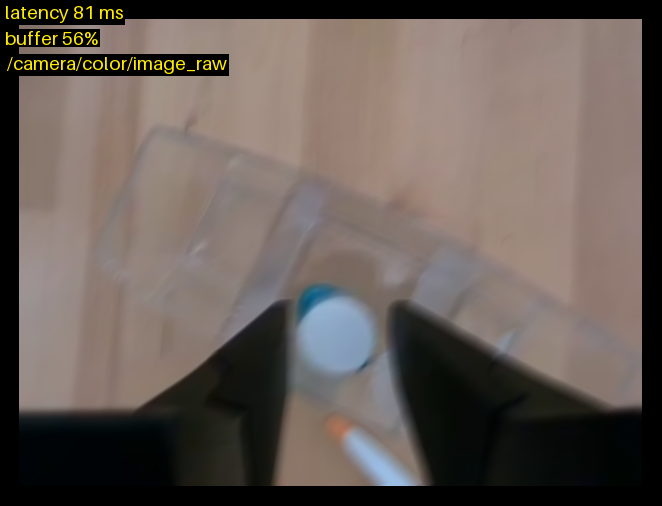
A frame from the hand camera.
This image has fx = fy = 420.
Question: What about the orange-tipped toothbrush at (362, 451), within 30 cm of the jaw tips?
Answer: Yes

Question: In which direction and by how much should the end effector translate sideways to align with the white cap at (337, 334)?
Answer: Left 0.3 cm

